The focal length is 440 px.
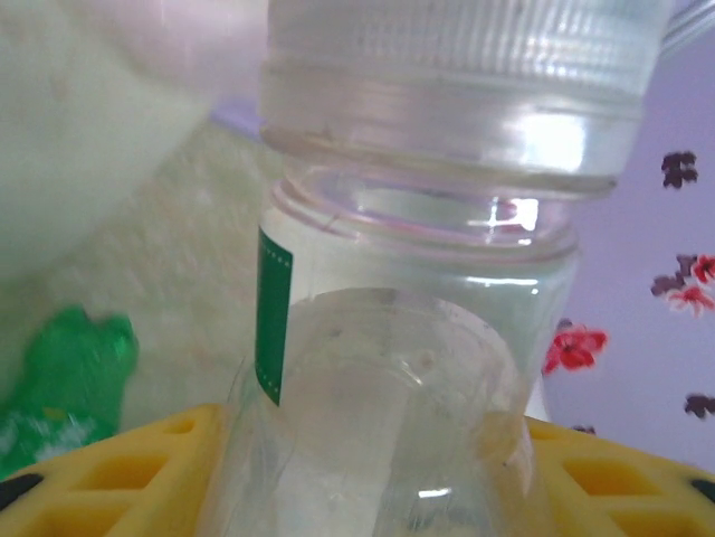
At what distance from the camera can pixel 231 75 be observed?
0.186 meters

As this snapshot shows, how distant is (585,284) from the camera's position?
0.699 m

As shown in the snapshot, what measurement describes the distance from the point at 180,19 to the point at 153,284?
0.896 ft

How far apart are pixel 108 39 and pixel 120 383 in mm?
206

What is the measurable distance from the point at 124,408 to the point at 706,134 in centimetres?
78.9

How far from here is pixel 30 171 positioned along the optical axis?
192 millimetres

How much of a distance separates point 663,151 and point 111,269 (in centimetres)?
74.5

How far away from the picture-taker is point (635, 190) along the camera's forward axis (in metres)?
0.671

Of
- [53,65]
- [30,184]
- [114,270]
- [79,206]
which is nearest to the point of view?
[53,65]

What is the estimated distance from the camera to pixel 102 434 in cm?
24.0

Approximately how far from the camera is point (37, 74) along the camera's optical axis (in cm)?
14.8

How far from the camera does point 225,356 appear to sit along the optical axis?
15.32 inches

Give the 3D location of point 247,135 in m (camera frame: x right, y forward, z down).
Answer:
(-0.143, 0.569, -0.172)

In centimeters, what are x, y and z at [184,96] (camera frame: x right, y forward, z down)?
(-7.4, 18.7, -7.3)

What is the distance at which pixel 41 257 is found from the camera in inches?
11.12

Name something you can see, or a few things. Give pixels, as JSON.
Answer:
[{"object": "clear bottle", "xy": [413, 336]}]

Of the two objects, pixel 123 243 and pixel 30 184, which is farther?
pixel 123 243

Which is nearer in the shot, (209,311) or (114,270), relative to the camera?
(114,270)
